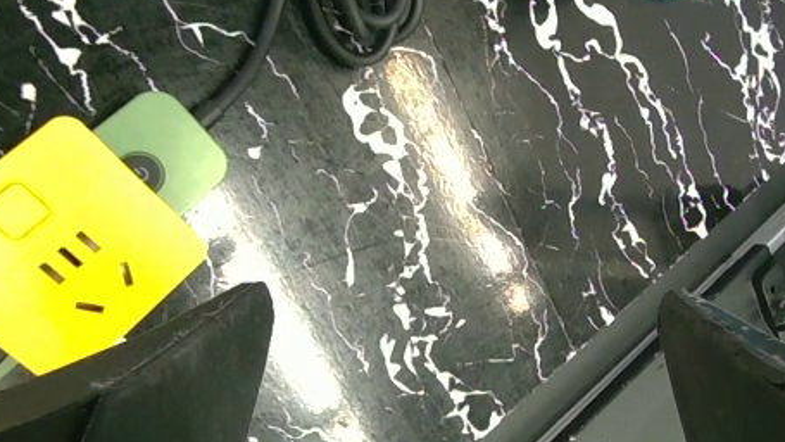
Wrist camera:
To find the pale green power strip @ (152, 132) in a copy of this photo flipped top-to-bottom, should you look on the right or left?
left

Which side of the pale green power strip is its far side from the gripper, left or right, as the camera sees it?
left

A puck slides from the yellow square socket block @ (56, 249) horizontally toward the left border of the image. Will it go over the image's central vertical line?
no

